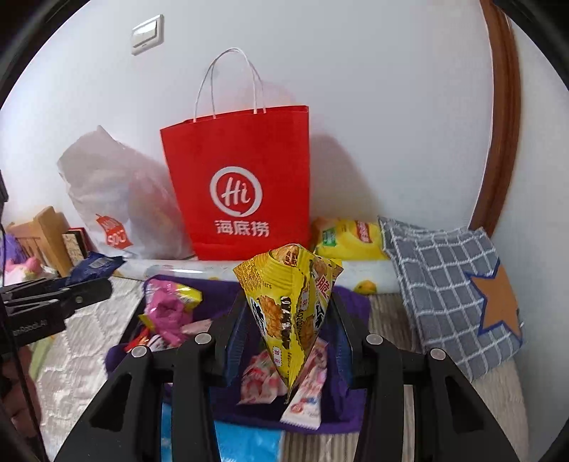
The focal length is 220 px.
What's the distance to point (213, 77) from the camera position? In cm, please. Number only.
30.9

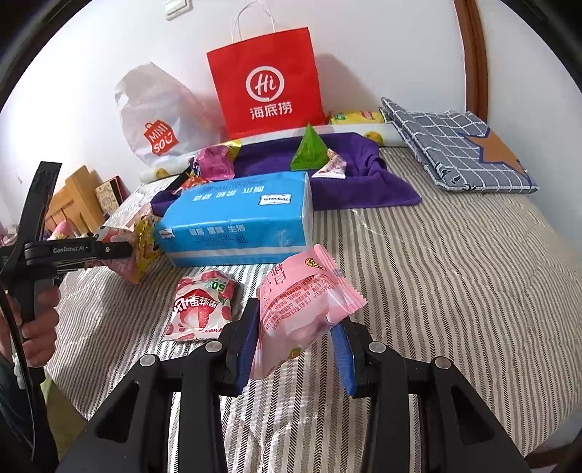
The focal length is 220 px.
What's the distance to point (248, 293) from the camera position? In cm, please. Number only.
19.1

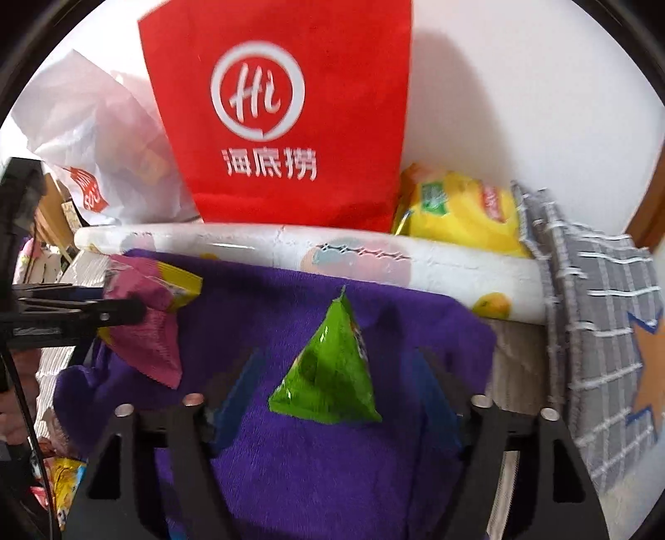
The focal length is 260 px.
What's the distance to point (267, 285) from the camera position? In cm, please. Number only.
19.9

